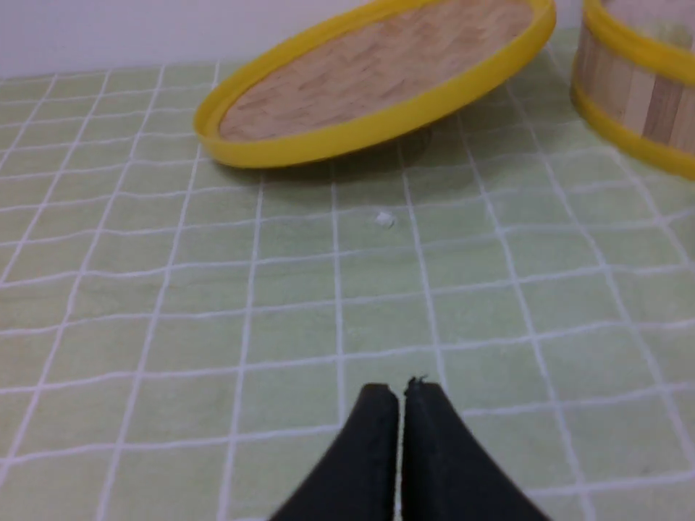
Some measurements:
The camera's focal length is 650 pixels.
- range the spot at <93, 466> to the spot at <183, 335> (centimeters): 8
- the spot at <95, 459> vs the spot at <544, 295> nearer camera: spot at <95, 459>
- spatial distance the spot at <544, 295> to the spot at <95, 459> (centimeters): 22
